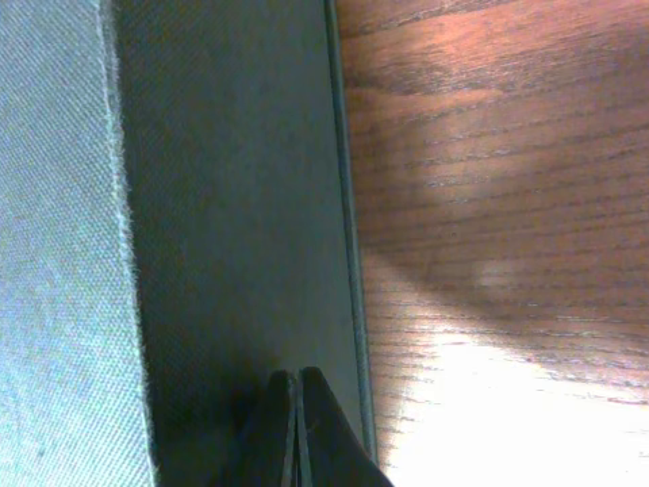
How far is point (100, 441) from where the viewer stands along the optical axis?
0.067 meters

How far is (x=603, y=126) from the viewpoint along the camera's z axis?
0.344ft

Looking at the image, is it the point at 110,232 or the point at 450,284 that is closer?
the point at 110,232

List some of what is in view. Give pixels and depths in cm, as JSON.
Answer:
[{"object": "dark side wall", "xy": [233, 203], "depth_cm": 8.1}]

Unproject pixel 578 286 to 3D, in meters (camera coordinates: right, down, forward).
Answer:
(0.060, 0.010, 0.109)

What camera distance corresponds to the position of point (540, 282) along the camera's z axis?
113 mm

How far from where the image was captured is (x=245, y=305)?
82mm

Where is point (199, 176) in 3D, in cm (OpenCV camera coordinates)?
(-2.1, -1.1, 7.3)

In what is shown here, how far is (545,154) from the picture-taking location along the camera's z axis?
111 millimetres

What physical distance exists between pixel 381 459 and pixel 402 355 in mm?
34

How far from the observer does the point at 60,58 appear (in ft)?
0.208

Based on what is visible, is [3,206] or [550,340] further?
[550,340]

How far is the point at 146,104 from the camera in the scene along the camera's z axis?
2.50 inches

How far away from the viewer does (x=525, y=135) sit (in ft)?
0.369

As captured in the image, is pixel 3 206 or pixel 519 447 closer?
pixel 3 206

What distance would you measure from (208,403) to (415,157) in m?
0.087

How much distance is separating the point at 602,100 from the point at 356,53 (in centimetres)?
6.5

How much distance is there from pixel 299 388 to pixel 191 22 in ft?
0.227
